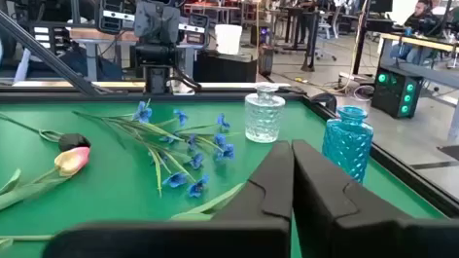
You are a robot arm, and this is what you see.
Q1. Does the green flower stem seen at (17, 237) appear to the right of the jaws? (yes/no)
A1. no

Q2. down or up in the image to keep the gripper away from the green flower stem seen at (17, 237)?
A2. up

